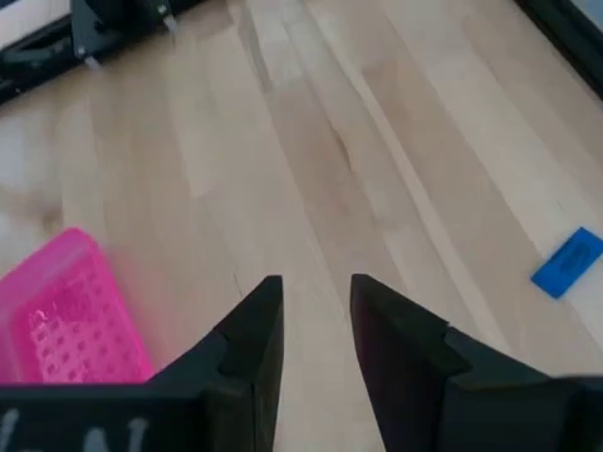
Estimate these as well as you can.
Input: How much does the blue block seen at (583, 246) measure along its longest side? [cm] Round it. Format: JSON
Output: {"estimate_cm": 5}
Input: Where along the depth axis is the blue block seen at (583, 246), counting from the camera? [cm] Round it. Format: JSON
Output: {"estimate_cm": 27}
